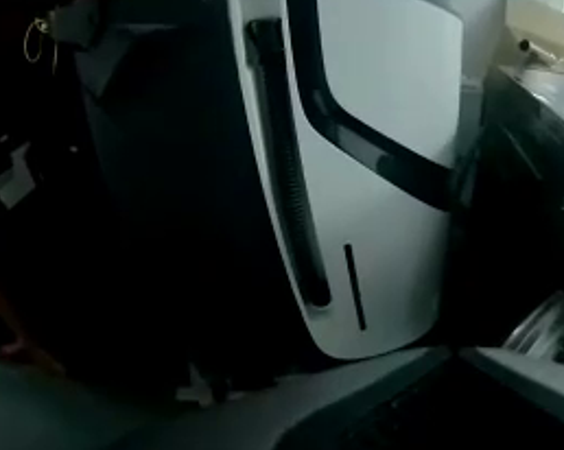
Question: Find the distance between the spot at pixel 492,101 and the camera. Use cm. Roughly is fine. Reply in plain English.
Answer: Measured from the camera, the spot at pixel 492,101 is 66 centimetres away.

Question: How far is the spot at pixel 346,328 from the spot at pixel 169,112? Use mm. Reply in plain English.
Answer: The segment joining the spot at pixel 346,328 and the spot at pixel 169,112 has a length of 523 millimetres.

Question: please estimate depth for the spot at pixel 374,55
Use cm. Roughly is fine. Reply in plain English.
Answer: The camera sees the spot at pixel 374,55 at a depth of 42 centimetres.

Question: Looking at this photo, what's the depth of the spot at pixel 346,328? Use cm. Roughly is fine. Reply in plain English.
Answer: Along the camera's viewing axis, the spot at pixel 346,328 is 71 centimetres out.

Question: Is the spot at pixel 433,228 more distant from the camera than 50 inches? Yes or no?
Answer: no

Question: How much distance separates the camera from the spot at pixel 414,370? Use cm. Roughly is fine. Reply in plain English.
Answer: From where the picture was taken, the spot at pixel 414,370 is about 9 centimetres away.

